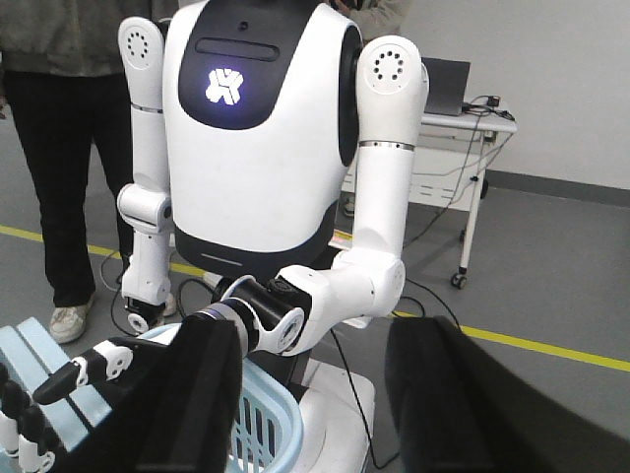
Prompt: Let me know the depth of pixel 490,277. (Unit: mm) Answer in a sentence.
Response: The camera sees pixel 490,277 at a depth of 2415 millimetres.

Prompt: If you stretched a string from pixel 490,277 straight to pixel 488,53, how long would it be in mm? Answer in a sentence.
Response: Taking depth into account, pixel 490,277 and pixel 488,53 are 1538 millimetres apart.

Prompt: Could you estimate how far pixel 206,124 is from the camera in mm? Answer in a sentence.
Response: The distance from the camera to pixel 206,124 comes out to 714 millimetres.

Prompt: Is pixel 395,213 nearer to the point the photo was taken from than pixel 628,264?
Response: yes

